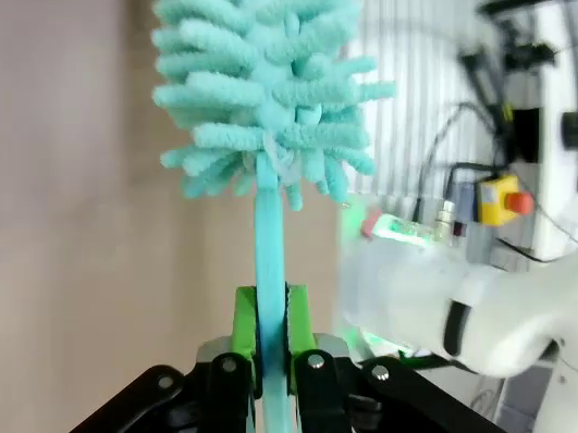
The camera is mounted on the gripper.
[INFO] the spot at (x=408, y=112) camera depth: 55.0 cm
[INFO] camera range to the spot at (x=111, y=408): 8.5 cm
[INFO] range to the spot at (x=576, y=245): 69.6 cm
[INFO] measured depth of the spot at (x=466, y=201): 63.0 cm
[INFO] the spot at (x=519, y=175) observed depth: 67.8 cm
